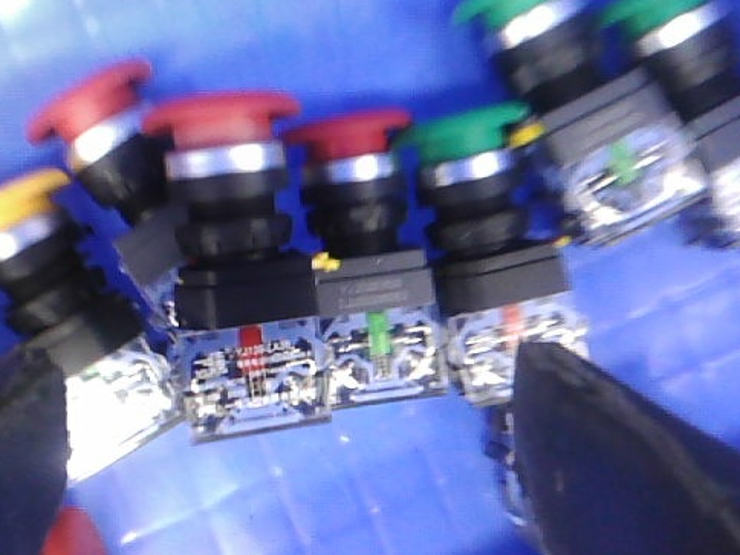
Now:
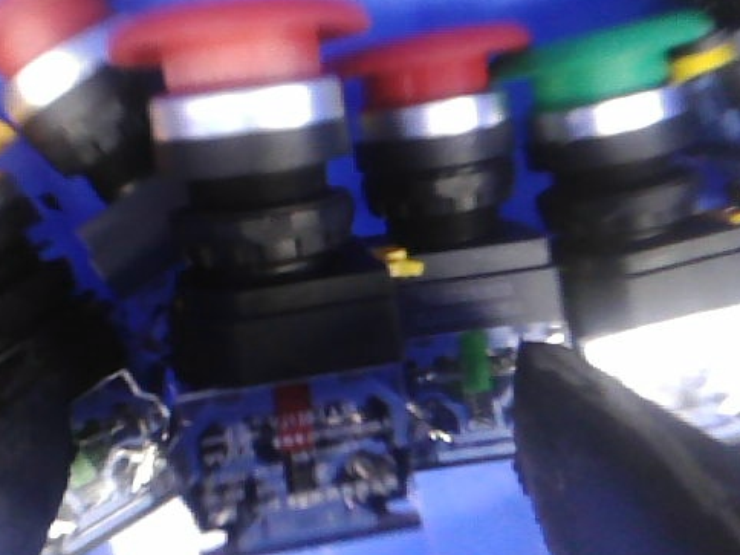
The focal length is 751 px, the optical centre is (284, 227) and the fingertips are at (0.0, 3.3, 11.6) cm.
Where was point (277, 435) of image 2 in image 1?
[240, 360]
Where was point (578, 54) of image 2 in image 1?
[442, 128]
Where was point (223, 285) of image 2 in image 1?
[207, 267]
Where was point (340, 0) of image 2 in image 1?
[281, 95]
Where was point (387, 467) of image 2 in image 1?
[310, 383]
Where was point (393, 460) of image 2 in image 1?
[313, 380]
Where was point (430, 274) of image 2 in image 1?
[346, 271]
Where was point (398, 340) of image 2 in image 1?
[318, 303]
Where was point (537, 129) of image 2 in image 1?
[421, 178]
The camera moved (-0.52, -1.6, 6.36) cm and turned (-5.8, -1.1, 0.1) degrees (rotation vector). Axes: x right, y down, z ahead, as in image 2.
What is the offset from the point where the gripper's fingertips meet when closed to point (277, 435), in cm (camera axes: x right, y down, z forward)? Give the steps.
In image 1: (240, 360)
Lens distortion: small
Without the rotation = (240, 360) rotated by (5.8, 1.1, -0.1) degrees = (255, 283)
Disparity in y = 283 - 435 = -152 px
Pixels from centre = 283 - 227 = 56 px
Depth = (focal length × move down - pixels from centre × move ahead) / disparity = (751 × (-1.6) - 56 × 6.36) / (-152) = (-1201.6 - 356.16) / (-152) = -1557.76 / (-152) = 10.2 cm
Right of the camera = (x - centre x) × depth / focal length = (277 - 284) × 10.2 / 751 = -0.1 cm
Down from the camera = (y - centre y) × depth / focal length = (435 - 227) × 10.2 / 751 = 2.8 cm
Offset = (right, down, depth) - fingertips = (-0.1, 2.8, 10.2) - (0.0, 3.3, 11.6) = (-0.1, -0.5, -1.4) cm
Is that point where the fingertips would close? yes
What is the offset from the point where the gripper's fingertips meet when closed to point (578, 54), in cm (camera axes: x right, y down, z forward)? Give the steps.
In image 1: (442, 128)
Lens distortion: small
Without the rotation = (442, 128) rotated by (5.8, 1.1, -0.1) degrees = (460, 48)
Disparity in x = 460 - 578 = -118 px
Pixels from centre = 460 - 284 = 176 px
Depth = (focal length × move right - pixels from centre × move ahead) / disparity = (751 × (-0.52) - 176 × 6.36) / (-118) = (-390.52 - 1119.36) / (-118) = -1509.88 / (-118) = 12.8 cm
Right of the camera = (x - centre x) × depth / focal length = (578 - 284) × 12.8 / 751 = 5.0 cm
Down from the camera = (y - centre y) × depth / focal length = (54 - 227) × 12.8 / 751 = -2.9 cm
Offset = (right, down, depth) - fingertips = (5.0, -2.9, 12.8) - (0.0, 3.3, 11.6) = (5.0, -6.2, 1.2) cm
Is that point where the fingertips would close? no
